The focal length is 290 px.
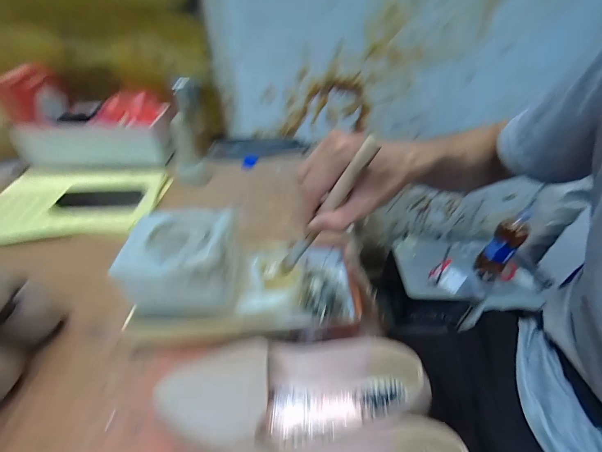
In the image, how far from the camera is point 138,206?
1.755 ft

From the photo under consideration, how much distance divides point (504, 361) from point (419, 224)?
669 mm

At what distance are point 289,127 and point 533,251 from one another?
3.338 feet

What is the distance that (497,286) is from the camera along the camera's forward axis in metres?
0.991

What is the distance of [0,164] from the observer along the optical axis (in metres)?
0.615

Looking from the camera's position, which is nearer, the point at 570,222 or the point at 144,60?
the point at 144,60

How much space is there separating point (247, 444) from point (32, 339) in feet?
0.920

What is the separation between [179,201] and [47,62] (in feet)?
1.379

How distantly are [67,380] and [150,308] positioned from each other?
0.115 meters

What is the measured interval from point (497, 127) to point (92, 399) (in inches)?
23.41

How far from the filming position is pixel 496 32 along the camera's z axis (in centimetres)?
71.9

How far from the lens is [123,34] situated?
74.6 centimetres

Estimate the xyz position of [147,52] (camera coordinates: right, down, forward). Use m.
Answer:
(-0.409, -0.462, 0.773)

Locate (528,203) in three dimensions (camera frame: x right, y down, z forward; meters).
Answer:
(0.813, -0.079, 1.034)

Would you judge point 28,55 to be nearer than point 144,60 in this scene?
Yes

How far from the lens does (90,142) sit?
0.617 m

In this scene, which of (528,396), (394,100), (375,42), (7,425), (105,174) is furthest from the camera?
(394,100)

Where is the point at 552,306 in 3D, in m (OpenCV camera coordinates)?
(0.345, 0.110, 0.397)

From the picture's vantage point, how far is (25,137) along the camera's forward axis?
0.592 metres

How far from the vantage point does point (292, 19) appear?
47.3 cm

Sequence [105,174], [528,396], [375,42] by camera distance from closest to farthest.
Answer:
[528,396]
[105,174]
[375,42]

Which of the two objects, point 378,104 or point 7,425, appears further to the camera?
point 378,104

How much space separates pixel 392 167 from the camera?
278 mm
